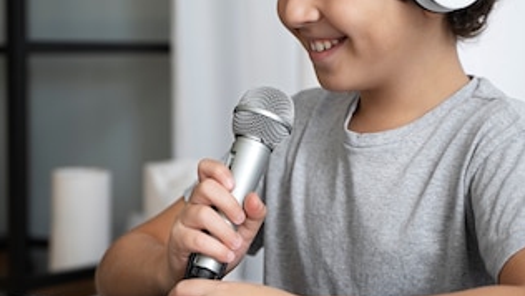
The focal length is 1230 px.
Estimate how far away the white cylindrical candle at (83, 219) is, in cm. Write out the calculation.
Edge pixels: (80, 167), (77, 269)
Physical size ≈ 23.0 cm
Size in pixels = sqrt((80 - 77)^2 + (269 - 167)^2) = 102 px
Depth = focal length * physical size / size in pixels = 1230 * 23.0 / 102 = 277.4 cm
